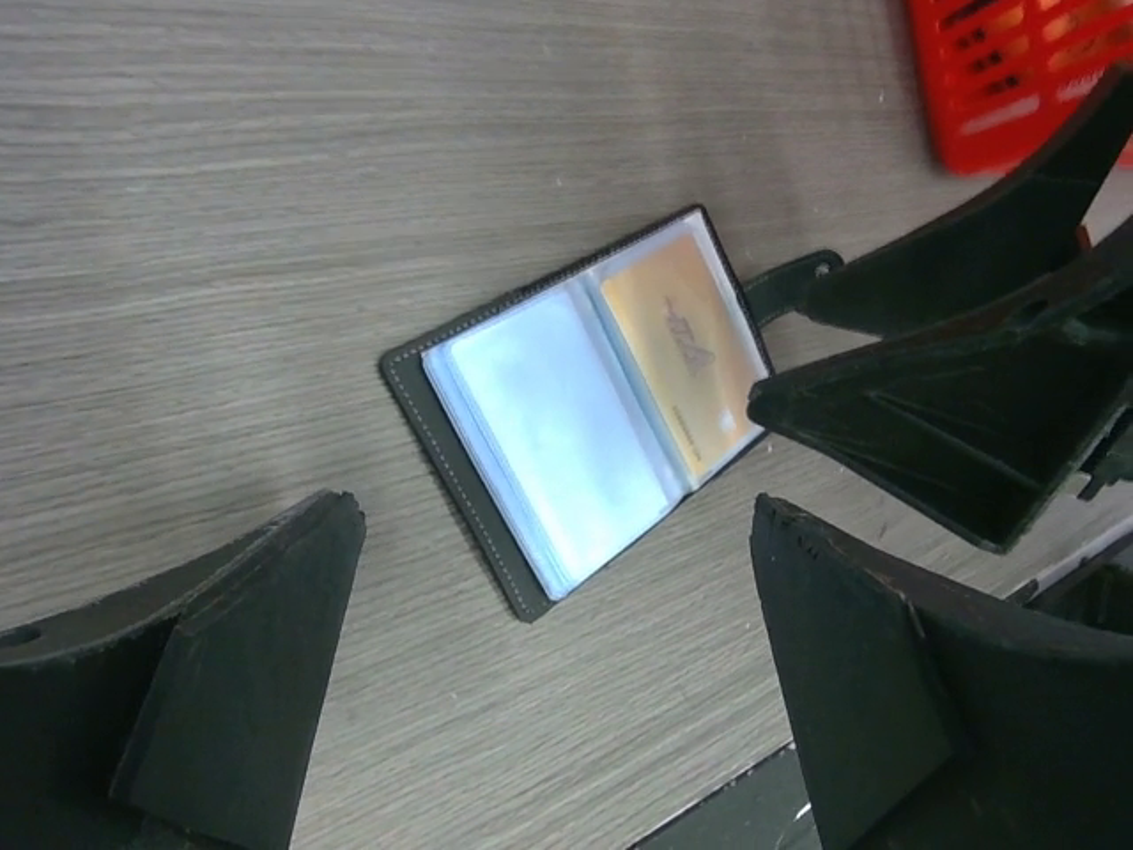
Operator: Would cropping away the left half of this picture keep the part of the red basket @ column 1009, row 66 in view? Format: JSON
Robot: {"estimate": "yes"}
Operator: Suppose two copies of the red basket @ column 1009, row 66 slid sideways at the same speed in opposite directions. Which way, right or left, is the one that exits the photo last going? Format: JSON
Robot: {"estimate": "left"}
